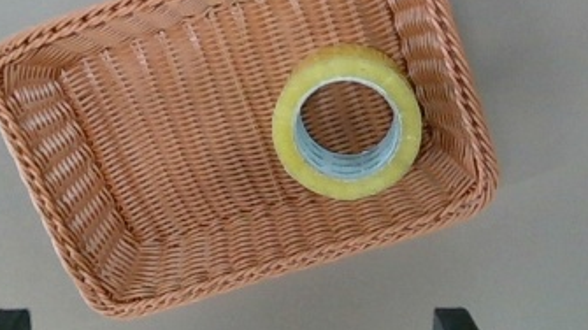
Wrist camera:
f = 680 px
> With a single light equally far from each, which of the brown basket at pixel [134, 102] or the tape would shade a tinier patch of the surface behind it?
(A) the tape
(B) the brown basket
(A) the tape
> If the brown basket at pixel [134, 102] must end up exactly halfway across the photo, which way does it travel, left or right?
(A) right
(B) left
(A) right
